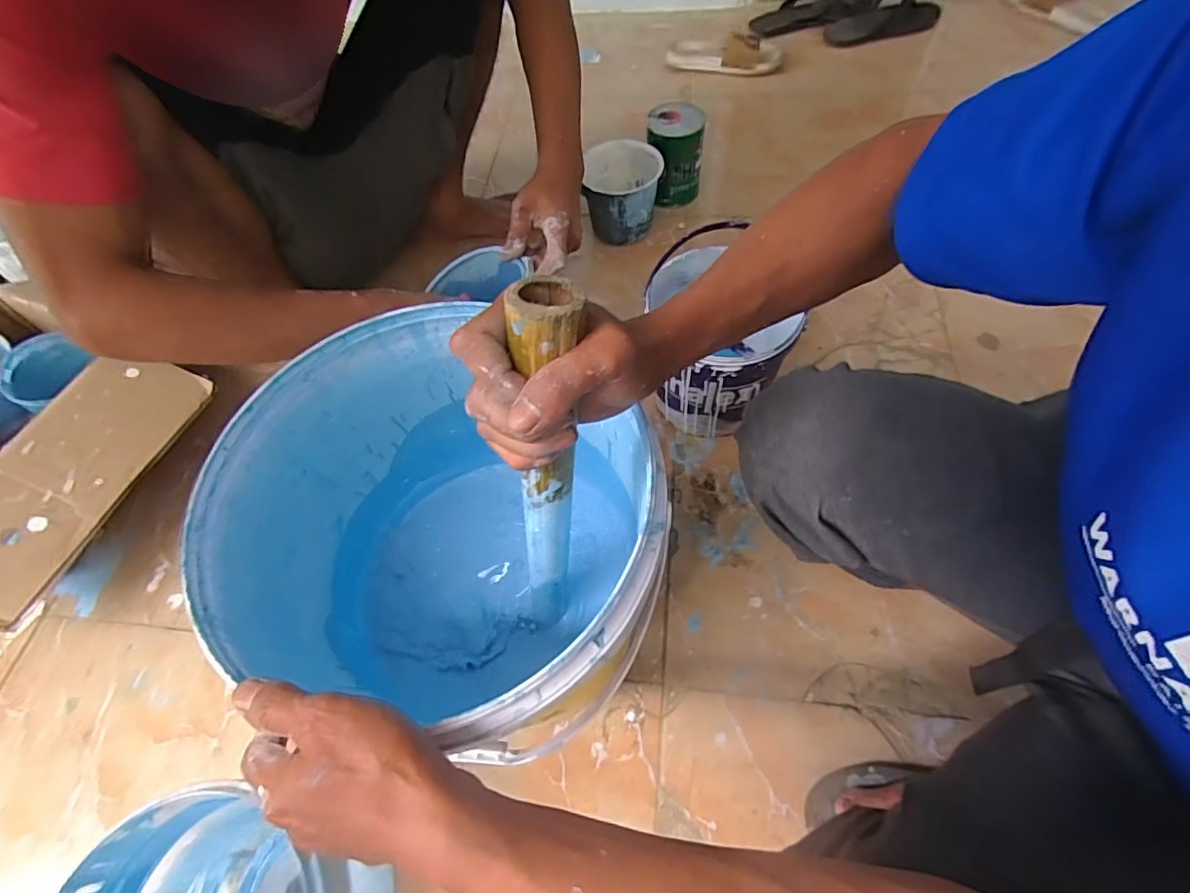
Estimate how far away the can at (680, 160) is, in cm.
98.4
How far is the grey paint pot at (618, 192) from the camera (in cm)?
95.3
